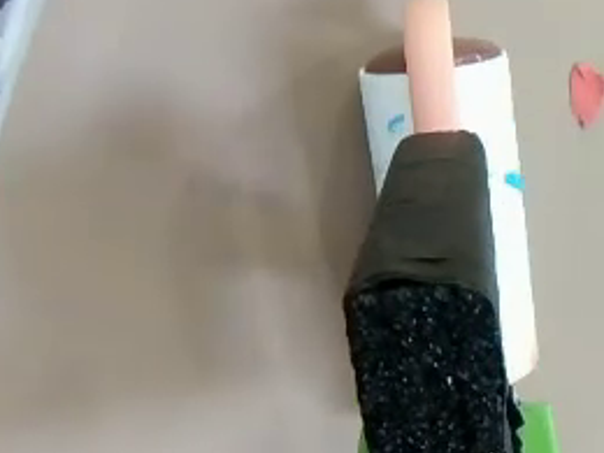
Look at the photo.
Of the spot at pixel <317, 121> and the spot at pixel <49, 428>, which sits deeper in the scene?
The spot at pixel <317, 121>.
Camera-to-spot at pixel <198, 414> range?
Approximately 24.1 centimeters.
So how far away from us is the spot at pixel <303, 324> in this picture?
Approximately 25.7 centimeters.
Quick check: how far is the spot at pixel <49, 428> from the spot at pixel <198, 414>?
Approximately 4.5 centimeters.
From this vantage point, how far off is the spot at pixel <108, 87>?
Approximately 21.5 centimeters.
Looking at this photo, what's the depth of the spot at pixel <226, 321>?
Approximately 24.2 centimeters.
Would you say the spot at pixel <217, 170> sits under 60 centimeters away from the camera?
Yes.
